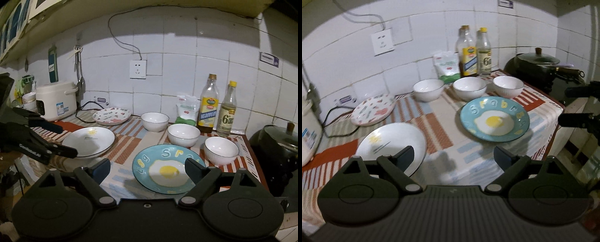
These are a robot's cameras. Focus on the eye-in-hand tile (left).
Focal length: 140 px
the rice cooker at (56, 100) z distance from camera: 62 cm
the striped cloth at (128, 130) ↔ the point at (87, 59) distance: 52 cm
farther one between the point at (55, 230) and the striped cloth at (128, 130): The striped cloth at (128, 130)
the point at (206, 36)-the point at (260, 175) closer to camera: The point at (260, 175)
